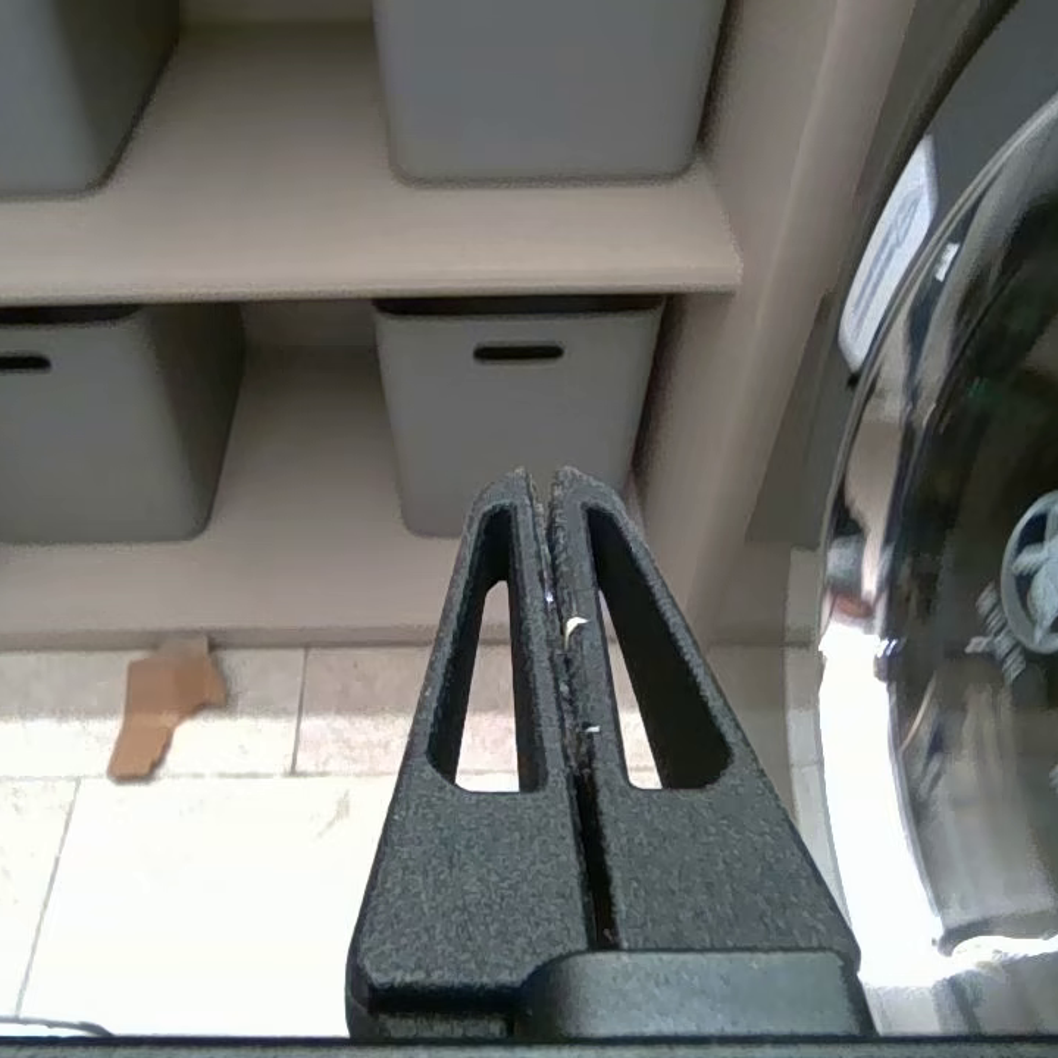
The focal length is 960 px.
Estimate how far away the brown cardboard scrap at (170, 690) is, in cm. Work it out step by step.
Physical size ≈ 12.4 cm
Endpoints: (115, 744), (209, 652)
Size in pixels = √((209 − 115)² + (744 − 652)²) = 132 px
Distance = focal length × physical size ÷ size in pixels = 960 × 12.4 ÷ 132 = 90.2 cm
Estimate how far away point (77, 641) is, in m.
0.976
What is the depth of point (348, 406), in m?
1.170
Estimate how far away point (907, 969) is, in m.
0.438
